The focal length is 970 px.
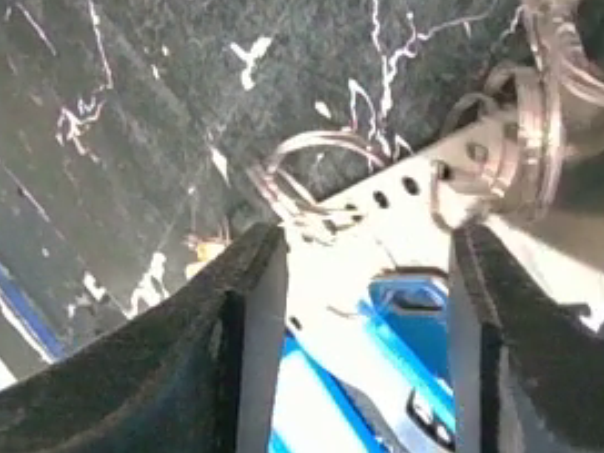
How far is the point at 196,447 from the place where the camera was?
8.2 cm

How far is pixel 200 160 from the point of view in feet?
0.75

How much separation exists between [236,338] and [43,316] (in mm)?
271

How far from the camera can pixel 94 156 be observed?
0.868 feet

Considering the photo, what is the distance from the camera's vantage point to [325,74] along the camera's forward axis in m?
0.18

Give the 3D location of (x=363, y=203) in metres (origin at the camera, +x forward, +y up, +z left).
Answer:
(0.183, 0.005, -0.012)

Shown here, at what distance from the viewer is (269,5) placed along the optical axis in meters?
0.18

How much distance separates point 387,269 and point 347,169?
2.1 cm

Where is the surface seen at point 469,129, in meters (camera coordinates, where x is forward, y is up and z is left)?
(0.152, 0.016, -0.027)

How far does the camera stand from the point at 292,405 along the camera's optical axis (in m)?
0.23

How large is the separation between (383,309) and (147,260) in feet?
0.32

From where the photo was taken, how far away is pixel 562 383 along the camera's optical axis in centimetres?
8.3

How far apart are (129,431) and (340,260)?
0.13 metres

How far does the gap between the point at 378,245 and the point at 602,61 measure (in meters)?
0.07

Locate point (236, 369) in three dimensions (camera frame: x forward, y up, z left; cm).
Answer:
(9.9, -1.4, 0.6)

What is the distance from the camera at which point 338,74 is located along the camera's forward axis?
6.98 inches

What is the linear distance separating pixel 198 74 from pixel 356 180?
4.5 cm

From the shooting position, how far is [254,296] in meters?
0.11
